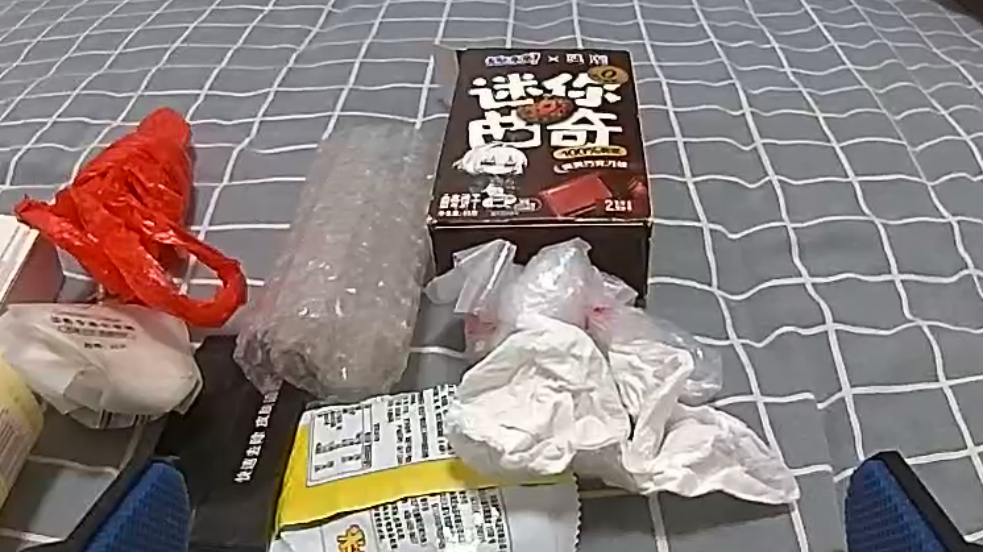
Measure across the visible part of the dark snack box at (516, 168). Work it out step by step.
Physical span ~ 9.1 cm
Edge pixels: (438, 165), (647, 173)
Apparent span = sqrt((647 - 438)**2 + (173 - 165)**2) = 209 px
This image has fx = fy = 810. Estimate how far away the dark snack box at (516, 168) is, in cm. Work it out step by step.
Distance from the camera = focal length * physical span / apparent span = 810 * 9.1 / 209 = 35.3 cm
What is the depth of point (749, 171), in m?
0.427
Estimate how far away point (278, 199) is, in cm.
40.4
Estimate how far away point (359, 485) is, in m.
0.254
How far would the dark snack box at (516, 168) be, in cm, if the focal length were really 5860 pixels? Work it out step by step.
Distance from the camera = focal length * physical span / apparent span = 5860 * 9.1 / 209 = 255.1 cm
